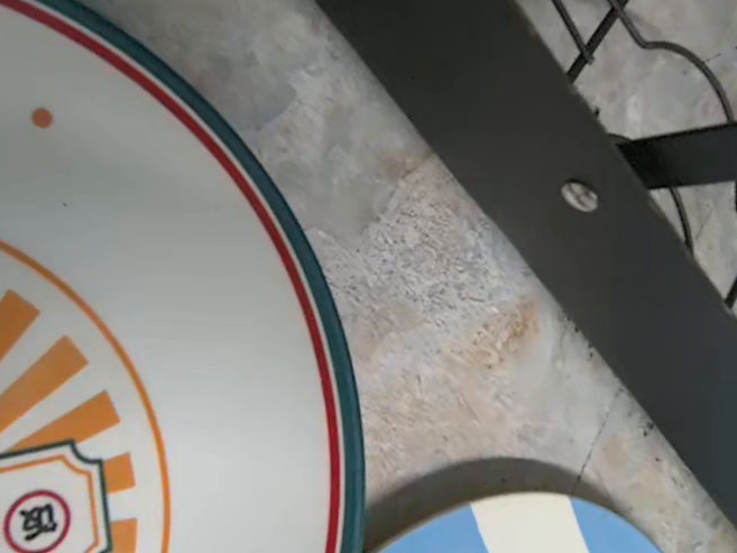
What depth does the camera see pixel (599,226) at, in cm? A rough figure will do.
16 centimeters
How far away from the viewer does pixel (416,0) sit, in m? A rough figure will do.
0.15 meters
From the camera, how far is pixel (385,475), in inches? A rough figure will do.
8 inches
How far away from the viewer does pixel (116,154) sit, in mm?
156 millimeters
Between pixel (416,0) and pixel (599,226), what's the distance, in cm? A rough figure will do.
6 centimeters
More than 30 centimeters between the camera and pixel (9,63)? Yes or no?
no
